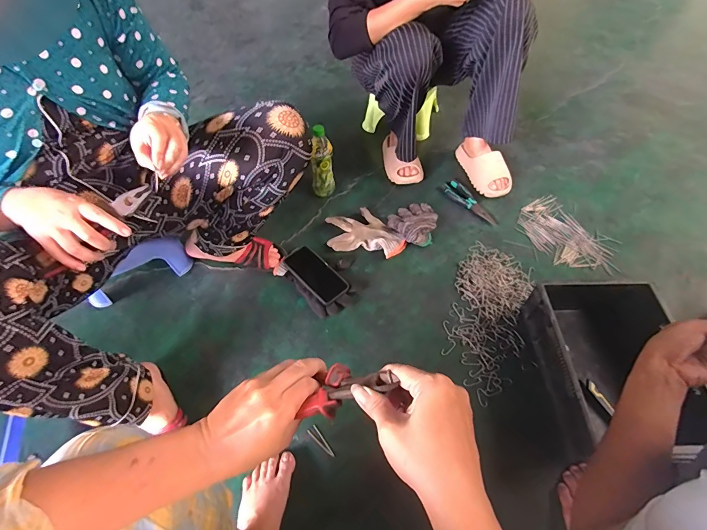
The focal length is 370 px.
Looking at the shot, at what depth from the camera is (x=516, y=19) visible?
79.7cm

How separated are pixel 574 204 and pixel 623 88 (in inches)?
26.16

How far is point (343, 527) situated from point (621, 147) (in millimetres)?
1355

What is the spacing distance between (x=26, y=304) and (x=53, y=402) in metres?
0.142

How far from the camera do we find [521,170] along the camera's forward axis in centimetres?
115.0

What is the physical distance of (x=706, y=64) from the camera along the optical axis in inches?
65.43

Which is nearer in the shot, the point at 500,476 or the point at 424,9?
the point at 500,476

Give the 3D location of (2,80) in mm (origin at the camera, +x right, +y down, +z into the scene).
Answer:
(-485, -256, 505)

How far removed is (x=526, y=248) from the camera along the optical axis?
3.228 feet

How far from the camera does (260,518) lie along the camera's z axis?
599 mm

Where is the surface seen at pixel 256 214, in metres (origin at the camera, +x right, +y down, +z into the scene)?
(-0.218, -0.114, 0.825)

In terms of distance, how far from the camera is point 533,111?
130.8 cm

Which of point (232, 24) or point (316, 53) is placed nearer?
point (316, 53)

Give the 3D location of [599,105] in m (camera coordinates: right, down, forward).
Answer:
(0.883, -0.573, 1.313)

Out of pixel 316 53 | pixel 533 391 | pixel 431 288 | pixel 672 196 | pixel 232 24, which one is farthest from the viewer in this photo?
pixel 232 24

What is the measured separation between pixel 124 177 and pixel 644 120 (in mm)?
1552

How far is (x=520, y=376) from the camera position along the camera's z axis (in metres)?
0.787

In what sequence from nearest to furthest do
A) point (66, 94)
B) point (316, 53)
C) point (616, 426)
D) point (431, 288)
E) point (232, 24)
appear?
1. point (616, 426)
2. point (66, 94)
3. point (431, 288)
4. point (316, 53)
5. point (232, 24)

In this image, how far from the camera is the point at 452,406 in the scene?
264 mm

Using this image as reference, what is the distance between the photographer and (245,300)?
2.923ft

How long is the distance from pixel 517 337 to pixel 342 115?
37.87 inches

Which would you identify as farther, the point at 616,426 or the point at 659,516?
the point at 616,426

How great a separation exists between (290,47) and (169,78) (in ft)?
4.028
